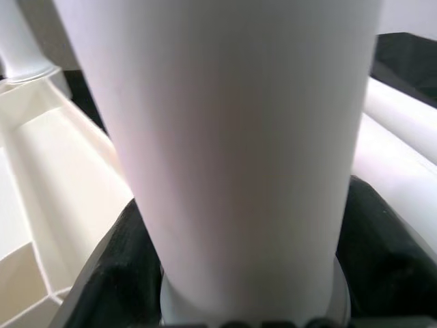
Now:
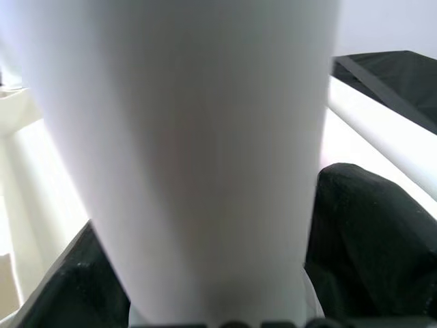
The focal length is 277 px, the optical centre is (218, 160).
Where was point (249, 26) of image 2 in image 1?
out of view
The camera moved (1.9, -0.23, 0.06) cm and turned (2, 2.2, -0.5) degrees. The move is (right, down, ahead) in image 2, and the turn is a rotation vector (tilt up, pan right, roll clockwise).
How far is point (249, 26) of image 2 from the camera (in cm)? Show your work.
Same point in image 1: out of view, so can't triangulate
Estimated depth ≈ 4.4 cm
